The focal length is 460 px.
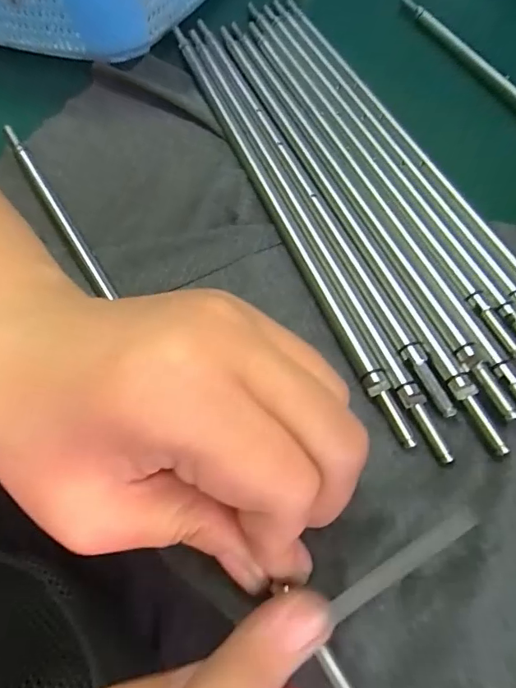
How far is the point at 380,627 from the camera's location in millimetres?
121

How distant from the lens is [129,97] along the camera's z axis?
25.7 cm

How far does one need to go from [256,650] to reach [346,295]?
11.5 cm

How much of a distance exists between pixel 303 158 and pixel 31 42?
19.8 centimetres

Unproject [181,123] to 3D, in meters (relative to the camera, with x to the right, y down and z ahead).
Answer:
(-0.041, -0.116, 0.242)

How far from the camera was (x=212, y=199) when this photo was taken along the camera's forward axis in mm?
209

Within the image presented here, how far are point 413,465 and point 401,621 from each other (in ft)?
0.14

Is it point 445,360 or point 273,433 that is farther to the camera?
point 445,360

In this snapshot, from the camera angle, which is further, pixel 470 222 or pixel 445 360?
pixel 470 222

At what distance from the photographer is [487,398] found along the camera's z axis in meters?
0.15

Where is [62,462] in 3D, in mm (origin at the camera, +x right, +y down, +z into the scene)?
(-46, 28, 107)

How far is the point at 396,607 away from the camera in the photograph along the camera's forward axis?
0.399 ft

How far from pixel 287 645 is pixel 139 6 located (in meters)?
0.31

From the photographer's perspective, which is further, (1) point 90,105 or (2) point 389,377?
(1) point 90,105

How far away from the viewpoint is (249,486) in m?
0.10

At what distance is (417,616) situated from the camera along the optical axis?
119mm

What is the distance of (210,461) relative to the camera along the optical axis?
0.10 meters

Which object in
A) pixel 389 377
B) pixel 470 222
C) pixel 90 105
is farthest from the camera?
pixel 90 105

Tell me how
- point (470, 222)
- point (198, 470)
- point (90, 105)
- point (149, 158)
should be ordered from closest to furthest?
point (198, 470), point (470, 222), point (149, 158), point (90, 105)

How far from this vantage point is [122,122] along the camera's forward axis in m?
0.25

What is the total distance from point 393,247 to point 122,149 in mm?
148

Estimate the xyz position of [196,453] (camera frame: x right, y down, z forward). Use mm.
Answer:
(-13, 23, 95)

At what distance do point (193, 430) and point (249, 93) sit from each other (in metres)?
0.21
